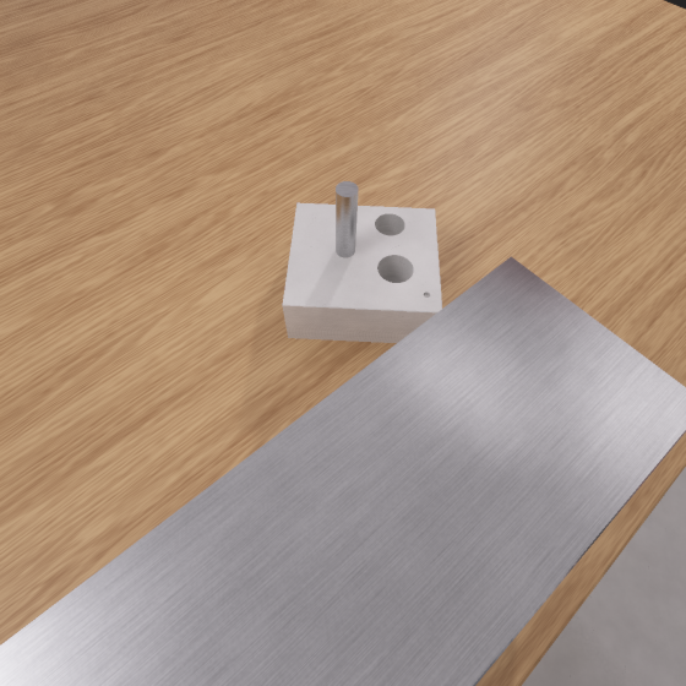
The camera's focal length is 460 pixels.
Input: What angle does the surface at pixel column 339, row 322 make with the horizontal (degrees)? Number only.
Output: 90
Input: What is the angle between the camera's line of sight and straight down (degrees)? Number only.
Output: 30
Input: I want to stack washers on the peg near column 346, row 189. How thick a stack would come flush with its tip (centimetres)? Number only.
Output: 5.4
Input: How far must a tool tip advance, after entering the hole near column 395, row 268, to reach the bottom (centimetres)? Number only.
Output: 2.5
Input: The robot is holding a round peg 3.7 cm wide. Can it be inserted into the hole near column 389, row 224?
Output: no
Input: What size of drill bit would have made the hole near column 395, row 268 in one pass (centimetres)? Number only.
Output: 2.5
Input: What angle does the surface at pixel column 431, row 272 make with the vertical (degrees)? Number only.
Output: 90
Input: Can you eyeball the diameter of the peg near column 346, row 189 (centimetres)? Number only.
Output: 1.4
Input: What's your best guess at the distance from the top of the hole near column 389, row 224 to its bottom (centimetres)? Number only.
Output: 1.7
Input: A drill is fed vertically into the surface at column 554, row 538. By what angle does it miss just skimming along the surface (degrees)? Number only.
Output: 90
